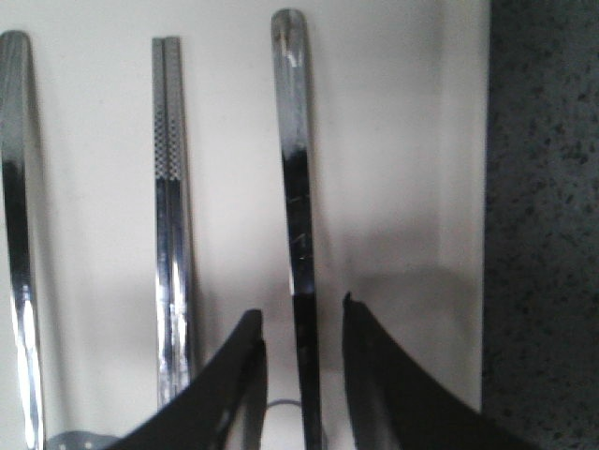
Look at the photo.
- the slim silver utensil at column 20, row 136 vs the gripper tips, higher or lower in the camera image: higher
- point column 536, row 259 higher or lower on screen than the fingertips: higher
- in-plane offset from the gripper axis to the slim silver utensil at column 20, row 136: left: 9 centimeters and up: 4 centimeters
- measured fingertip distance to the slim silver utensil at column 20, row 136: 10 centimeters
